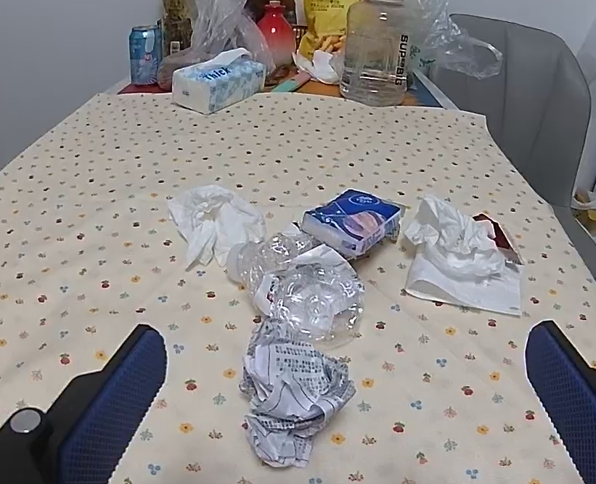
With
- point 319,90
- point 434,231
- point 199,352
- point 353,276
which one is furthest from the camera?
point 319,90

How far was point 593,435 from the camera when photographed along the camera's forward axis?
2.73 inches

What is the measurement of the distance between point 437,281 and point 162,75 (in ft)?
2.159

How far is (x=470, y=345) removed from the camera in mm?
303

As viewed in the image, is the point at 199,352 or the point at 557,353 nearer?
the point at 557,353

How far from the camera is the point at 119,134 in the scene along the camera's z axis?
0.590 m

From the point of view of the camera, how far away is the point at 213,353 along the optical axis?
29.1 centimetres

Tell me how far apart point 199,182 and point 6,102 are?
120.9cm

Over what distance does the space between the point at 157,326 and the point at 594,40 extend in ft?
4.520

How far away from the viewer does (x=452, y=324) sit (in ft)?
1.052

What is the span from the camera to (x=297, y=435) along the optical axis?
235 mm

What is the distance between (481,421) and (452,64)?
2.353ft

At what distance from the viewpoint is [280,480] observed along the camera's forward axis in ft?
0.720

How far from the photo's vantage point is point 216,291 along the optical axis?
34.5 centimetres

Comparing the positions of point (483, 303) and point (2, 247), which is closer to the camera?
point (483, 303)

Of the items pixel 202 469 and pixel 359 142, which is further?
pixel 359 142

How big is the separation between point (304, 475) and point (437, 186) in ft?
1.235

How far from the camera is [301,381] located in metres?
0.230

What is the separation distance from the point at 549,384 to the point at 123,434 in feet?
0.335

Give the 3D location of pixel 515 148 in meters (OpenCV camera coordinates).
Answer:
(0.590, -0.250, 1.096)

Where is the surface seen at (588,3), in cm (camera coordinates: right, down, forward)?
(85.0, -69.7, 97.2)

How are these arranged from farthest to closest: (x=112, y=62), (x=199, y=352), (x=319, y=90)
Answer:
(x=112, y=62) → (x=319, y=90) → (x=199, y=352)

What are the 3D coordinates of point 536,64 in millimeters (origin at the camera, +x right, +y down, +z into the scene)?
(637, -472, 1006)
